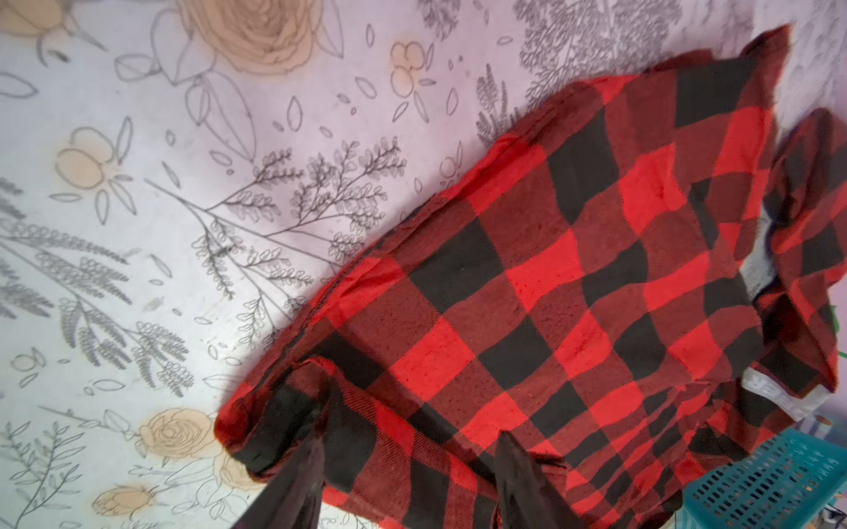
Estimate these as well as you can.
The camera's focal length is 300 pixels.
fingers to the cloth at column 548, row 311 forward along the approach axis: 8.9 cm
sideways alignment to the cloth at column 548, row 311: Right: 8.4 cm
